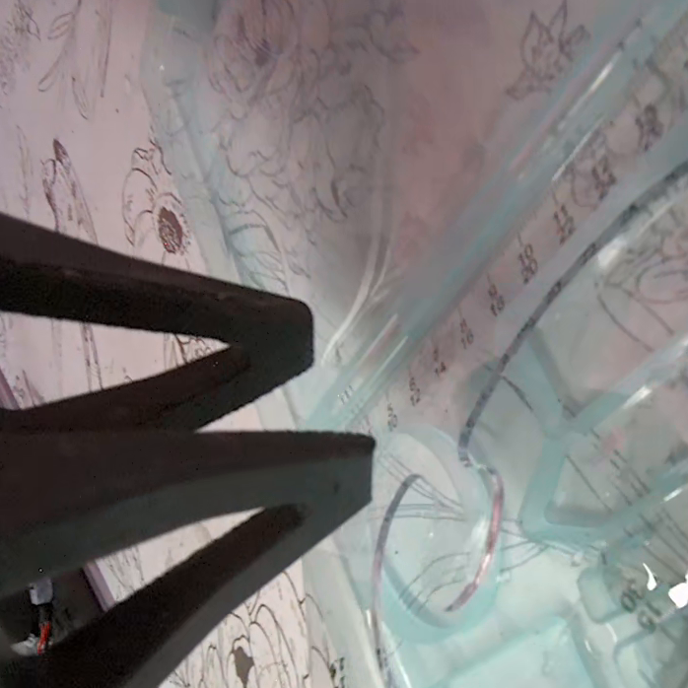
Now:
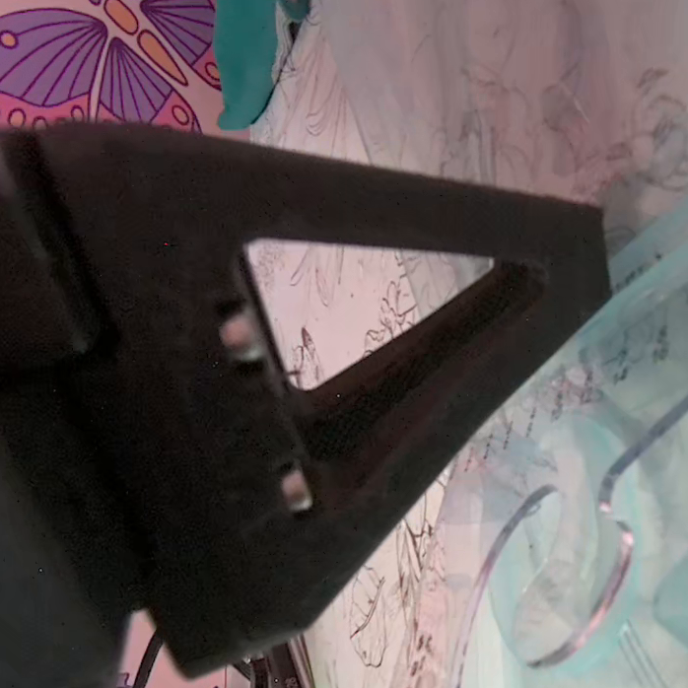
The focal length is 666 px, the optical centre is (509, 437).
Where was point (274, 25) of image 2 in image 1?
out of view
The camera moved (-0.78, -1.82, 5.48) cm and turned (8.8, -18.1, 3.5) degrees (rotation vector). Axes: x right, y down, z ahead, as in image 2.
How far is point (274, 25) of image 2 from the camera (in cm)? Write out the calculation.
In image 1: out of view, so can't triangulate
Depth ≈ 35.7 cm
